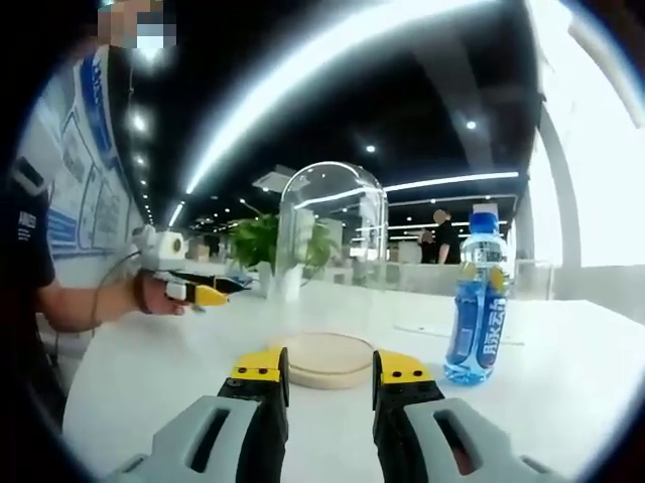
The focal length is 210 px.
point (347, 123) distance to camera - 259 centimeters
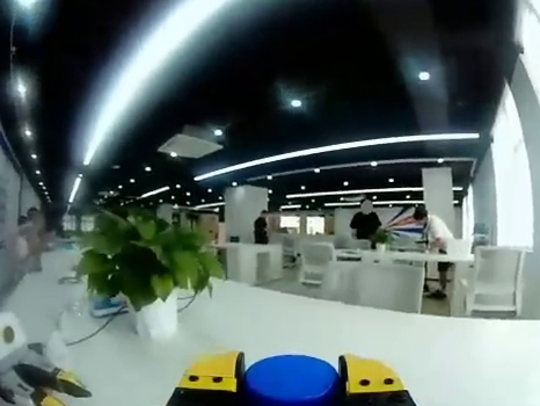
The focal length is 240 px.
point (245, 263) distance to camera - 410 centimeters
